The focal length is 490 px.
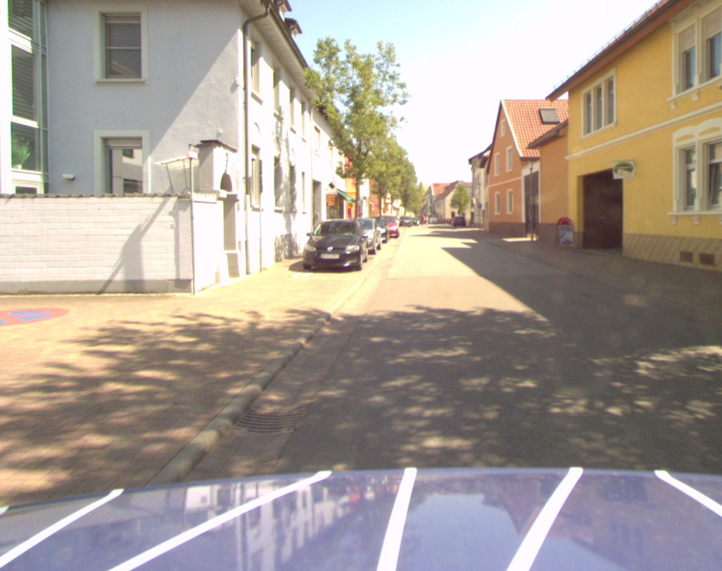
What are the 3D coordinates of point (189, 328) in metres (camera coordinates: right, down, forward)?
(-2.50, 0.59, 7.73)

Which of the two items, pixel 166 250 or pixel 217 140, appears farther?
pixel 217 140

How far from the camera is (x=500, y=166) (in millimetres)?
36107

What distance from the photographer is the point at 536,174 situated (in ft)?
90.0

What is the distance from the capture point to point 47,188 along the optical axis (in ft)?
42.0

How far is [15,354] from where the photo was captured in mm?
6503

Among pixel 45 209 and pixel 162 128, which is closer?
pixel 45 209

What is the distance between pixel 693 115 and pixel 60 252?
15.2 meters

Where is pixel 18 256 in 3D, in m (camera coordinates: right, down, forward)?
(-6.45, -0.61, 10.09)

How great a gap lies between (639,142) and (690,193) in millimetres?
2949

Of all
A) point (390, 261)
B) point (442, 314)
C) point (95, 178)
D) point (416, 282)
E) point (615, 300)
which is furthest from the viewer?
point (390, 261)

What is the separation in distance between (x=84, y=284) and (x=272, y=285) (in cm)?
377

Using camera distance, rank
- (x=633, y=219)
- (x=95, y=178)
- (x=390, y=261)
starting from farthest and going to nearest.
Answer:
(x=390, y=261) > (x=633, y=219) > (x=95, y=178)

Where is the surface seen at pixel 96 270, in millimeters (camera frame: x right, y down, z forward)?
(-5045, -356, 10099)

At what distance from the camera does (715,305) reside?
7.90 metres

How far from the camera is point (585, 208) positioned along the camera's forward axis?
67.9 ft

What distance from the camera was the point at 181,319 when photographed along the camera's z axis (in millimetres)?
8378

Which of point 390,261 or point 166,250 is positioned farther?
point 390,261

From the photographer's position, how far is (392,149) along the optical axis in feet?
95.4

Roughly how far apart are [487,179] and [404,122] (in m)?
27.9

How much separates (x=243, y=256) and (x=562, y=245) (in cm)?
1485

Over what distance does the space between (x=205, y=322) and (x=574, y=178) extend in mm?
18370

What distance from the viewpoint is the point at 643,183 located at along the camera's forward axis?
1491 centimetres
